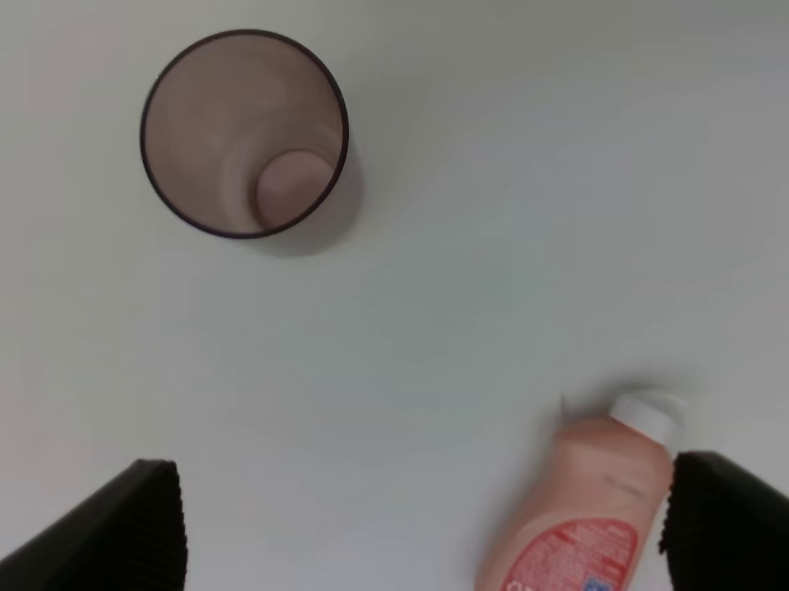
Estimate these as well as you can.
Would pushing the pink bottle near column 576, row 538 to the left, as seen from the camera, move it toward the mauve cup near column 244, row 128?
yes
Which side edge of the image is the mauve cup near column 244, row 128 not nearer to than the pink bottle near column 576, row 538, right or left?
right
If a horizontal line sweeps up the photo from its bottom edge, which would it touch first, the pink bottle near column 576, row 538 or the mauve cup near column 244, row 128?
the pink bottle
